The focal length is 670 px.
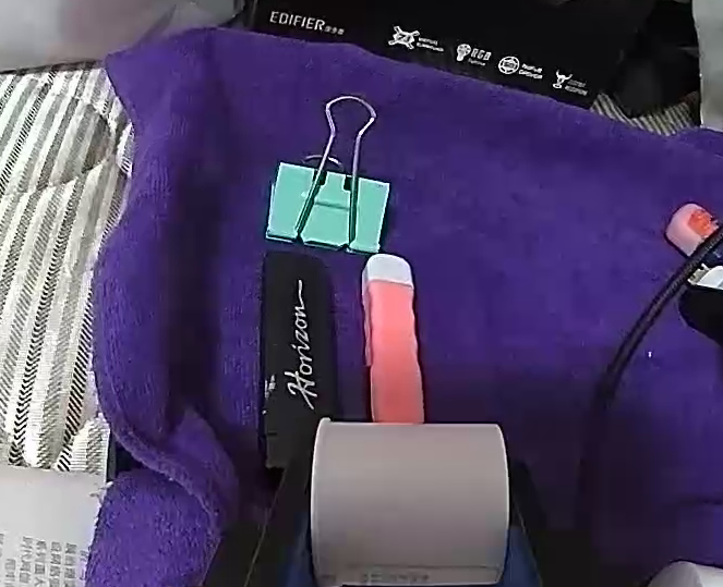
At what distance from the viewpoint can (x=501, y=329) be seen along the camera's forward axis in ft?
0.792

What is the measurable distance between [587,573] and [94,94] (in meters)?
0.276

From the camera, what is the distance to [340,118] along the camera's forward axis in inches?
10.94

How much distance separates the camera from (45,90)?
267 millimetres

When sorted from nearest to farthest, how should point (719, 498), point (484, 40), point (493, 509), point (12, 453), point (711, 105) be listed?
point (493, 509) → point (12, 453) → point (719, 498) → point (484, 40) → point (711, 105)

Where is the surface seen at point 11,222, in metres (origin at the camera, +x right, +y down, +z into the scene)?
(-0.127, -0.026, 0.218)

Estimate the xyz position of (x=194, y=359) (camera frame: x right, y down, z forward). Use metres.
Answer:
(-0.048, 0.019, 0.187)

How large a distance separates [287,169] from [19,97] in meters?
0.135

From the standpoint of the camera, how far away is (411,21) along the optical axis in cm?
33.2

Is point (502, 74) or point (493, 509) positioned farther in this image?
point (502, 74)

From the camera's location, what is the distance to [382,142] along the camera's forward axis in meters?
0.285

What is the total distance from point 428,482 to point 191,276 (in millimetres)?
126

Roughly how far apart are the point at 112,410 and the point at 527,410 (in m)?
0.138

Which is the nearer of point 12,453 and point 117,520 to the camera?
point 117,520

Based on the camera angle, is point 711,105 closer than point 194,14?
No

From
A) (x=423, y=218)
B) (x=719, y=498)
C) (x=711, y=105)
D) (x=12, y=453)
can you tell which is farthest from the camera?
(x=711, y=105)

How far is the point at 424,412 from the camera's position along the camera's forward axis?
0.208 metres

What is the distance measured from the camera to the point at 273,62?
26.5 centimetres

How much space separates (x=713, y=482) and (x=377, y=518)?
0.596 feet

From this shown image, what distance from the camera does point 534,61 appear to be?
1.171 feet

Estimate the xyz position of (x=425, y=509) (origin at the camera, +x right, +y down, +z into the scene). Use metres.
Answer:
(0.010, 0.033, 0.099)

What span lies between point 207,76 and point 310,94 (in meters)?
0.046

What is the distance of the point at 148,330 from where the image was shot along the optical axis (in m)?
0.166
